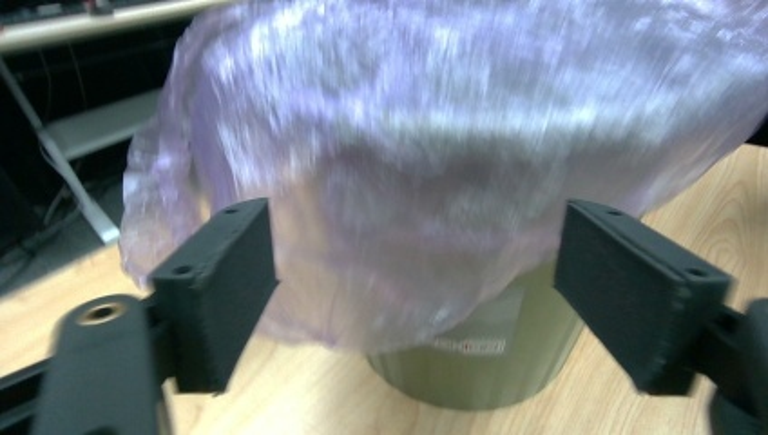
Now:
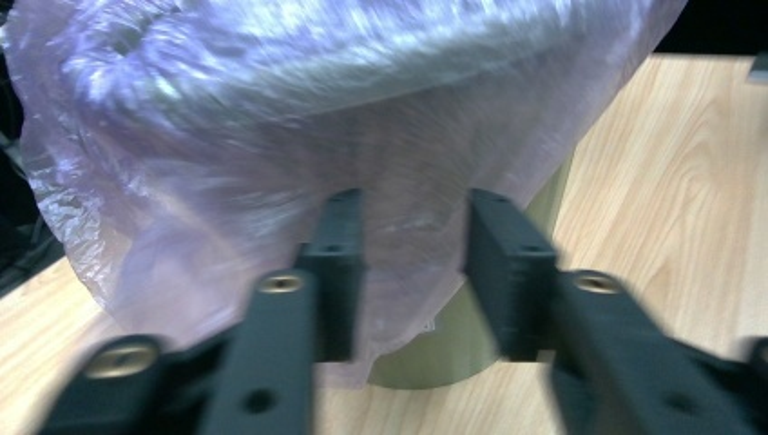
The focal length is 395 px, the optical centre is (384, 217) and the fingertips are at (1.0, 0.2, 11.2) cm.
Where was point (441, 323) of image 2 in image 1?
[509, 347]
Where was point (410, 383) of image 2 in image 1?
[457, 403]
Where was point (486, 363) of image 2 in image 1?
[529, 394]
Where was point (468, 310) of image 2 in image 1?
[533, 339]
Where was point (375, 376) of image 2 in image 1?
[418, 389]
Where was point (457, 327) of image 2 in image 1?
[517, 355]
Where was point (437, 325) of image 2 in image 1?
[506, 348]
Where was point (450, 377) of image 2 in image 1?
[496, 402]
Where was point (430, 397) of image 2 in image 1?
[474, 419]
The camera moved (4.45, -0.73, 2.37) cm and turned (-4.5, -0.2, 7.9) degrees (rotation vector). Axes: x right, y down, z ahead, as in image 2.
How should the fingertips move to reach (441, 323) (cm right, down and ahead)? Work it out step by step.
Same point in image 1: (509, 347)
Lens distortion: small
Without the rotation = (509, 347) rotated by (4.5, 0.2, -7.9) degrees = (522, 296)
Shift in x = 522 - 441 = 81 px
Pixels from centre = 522 - 384 = 138 px
Depth = (focal length * move right - pixels from centre * move ahead) / shift = (395 * 4.45 - 138 * 2.37) / 81 = (1757.75 - 327.06) / 81 = 1430.69 / 81 = 17.7 cm
Right of the camera = (x - centre x) * depth / focal length = (441 - 384) * 17.7 / 395 = 2.6 cm
Down from the camera = (y - centre y) * depth / focal length = (323 - 217) * 17.7 / 395 = 4.7 cm
Offset = (right, down, depth) - fingertips = (2.6, 4.7, 17.7) - (1.0, 0.2, 11.2) = (1.6, 4.5, 6.5) cm
Between the fingers? no
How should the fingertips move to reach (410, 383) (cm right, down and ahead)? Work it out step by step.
Same point in image 1: (457, 403)
Lens distortion: small
Without the rotation = (457, 403) rotated by (4.5, 0.2, -7.9) degrees = (478, 355)
Shift in x = 478 - 410 = 68 px
Pixels from centre = 478 - 384 = 94 px
Depth = (focal length * move right - pixels from centre * move ahead) / shift = (395 * 4.45 - 94 * 2.37) / 68 = (1757.75 - 222.78) / 68 = 1534.97 / 68 = 22.6 cm
Right of the camera = (x - centre x) * depth / focal length = (410 - 384) * 22.6 / 395 = 1.5 cm
Down from the camera = (y - centre y) * depth / focal length = (383 - 217) * 22.6 / 395 = 9.5 cm
Offset = (right, down, depth) - fingertips = (1.5, 9.5, 22.6) - (1.0, 0.2, 11.2) = (0.5, 9.3, 11.4) cm
Between the fingers? no
